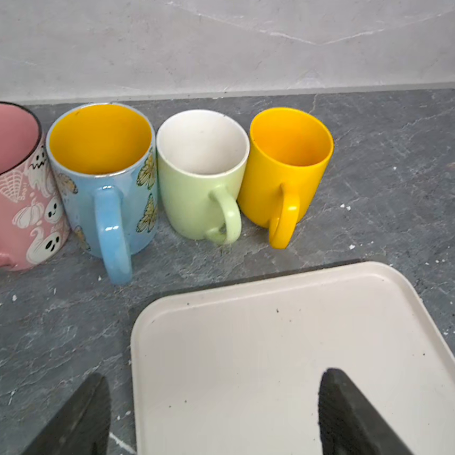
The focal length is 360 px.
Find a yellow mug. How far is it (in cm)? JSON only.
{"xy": [292, 139], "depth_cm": 37.6}
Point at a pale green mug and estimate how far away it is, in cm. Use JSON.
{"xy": [203, 146], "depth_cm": 35.7}
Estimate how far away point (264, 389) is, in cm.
28.7
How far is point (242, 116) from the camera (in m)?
0.510
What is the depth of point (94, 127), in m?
0.320
